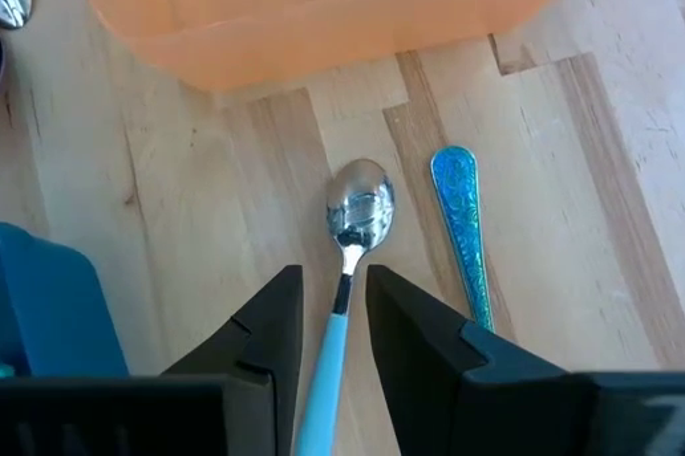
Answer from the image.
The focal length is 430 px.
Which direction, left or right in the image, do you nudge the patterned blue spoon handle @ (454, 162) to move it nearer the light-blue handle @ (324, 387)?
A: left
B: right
A: left
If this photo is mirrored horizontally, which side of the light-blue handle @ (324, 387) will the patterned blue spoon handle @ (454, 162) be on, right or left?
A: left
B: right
A: left
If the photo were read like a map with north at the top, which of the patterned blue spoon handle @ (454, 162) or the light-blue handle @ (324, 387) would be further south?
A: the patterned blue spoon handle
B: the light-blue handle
B: the light-blue handle
